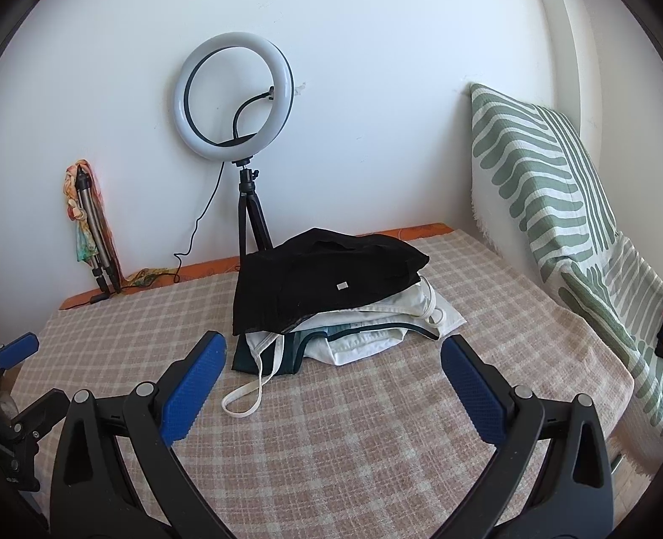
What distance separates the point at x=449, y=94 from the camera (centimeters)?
Approximately 49.6 cm.
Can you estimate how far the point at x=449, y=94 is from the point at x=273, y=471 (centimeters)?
Approximately 78.7 cm.
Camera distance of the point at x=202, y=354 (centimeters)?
Approximately 8.6 cm.
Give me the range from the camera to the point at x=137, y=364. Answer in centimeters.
Approximately 30.4 cm.
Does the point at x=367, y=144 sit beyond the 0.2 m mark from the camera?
Yes.
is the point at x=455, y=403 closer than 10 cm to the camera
No.
